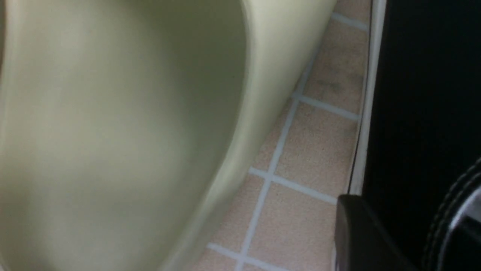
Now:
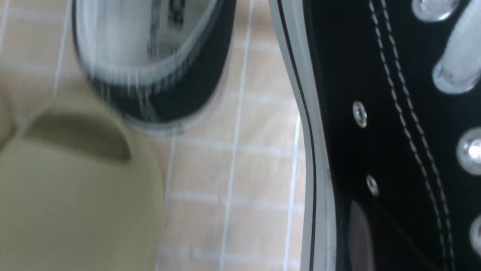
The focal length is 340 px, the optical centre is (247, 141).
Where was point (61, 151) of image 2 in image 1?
out of view
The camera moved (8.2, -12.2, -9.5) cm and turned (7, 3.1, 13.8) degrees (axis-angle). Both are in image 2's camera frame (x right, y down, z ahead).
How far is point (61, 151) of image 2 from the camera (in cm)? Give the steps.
In image 1: out of view, so can't triangulate
Depth by eye ≈ 22.9 cm
